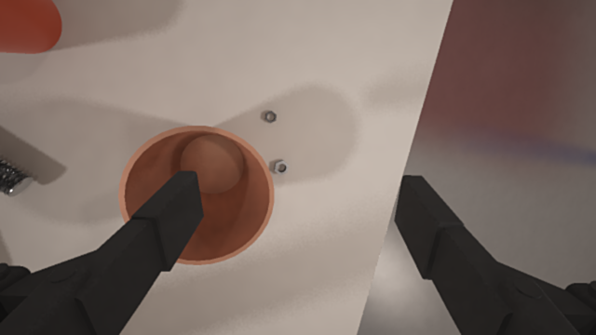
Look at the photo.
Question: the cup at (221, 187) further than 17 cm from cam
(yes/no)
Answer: yes

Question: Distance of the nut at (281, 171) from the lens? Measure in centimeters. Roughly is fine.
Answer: 26

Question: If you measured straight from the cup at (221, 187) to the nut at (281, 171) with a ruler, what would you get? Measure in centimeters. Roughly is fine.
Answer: 6

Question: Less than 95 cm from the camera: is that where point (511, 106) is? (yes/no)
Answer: no

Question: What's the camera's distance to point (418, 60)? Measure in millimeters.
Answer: 273

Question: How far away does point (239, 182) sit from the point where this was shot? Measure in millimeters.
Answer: 250

